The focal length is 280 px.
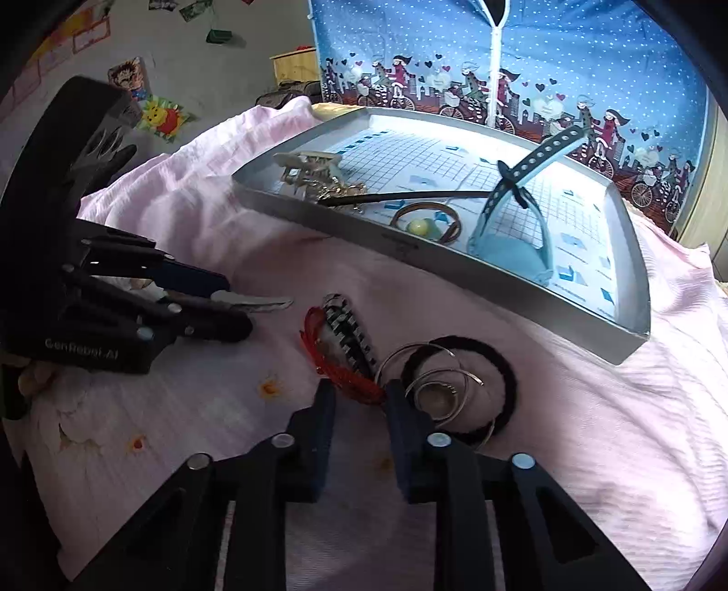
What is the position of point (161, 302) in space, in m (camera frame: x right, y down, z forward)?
(-0.093, -0.007, 0.108)

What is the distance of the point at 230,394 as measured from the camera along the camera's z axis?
0.354 ft

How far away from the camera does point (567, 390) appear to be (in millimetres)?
109

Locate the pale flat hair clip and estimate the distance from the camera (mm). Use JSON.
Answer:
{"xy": [262, 302], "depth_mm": 158}

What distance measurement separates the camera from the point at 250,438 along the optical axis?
96 millimetres

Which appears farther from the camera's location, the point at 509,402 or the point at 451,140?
the point at 451,140

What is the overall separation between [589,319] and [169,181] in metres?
0.415

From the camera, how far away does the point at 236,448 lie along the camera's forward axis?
3.55 inches

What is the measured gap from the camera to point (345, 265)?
6.89 inches

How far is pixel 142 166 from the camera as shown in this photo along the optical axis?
304 millimetres

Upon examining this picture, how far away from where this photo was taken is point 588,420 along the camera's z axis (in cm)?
9.6

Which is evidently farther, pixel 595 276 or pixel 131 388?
pixel 595 276

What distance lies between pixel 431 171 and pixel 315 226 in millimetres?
136

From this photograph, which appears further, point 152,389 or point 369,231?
point 369,231

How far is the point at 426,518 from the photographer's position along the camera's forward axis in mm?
85

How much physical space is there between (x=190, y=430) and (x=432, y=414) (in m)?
0.105

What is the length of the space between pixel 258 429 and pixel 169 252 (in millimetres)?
166

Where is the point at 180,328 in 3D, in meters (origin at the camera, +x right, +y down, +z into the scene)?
(-0.082, 0.005, 0.109)

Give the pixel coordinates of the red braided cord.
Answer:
[339, 370]
